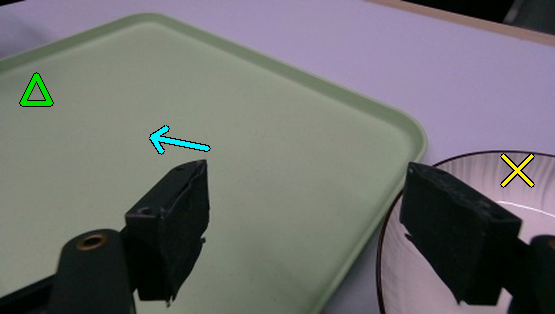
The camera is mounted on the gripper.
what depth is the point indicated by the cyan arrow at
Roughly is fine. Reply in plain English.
The point indicated by the cyan arrow lies at roughly 22 cm from the camera.
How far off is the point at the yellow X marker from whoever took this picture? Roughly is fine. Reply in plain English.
Along the camera's viewing axis, the point at the yellow X marker is 17 cm out.
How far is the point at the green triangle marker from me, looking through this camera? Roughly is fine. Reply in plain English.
The point at the green triangle marker has a depth from the camera of 28 cm.
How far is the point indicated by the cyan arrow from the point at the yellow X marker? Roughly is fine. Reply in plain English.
Taking depth into account, the point indicated by the cyan arrow and the point at the yellow X marker are 25 cm apart.
